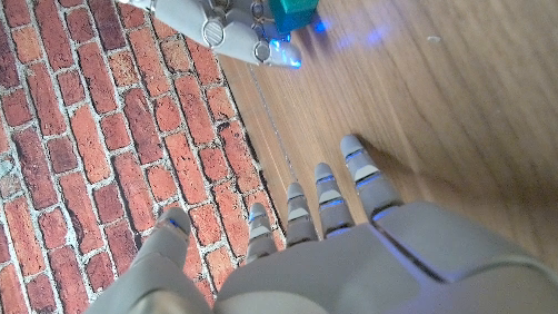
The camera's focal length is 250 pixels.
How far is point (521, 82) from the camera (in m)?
0.085
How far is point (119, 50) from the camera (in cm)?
65.8
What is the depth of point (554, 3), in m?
0.071
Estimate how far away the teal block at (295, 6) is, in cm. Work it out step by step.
Physical size: about 3.2 cm
Endpoints: (270, 6), (315, 6)
Size in the image = 315 - 270 = 45 px
Distance from the camera = focal length * physical size / size in the image = 250 * 3.2 / 45 = 17.8 cm
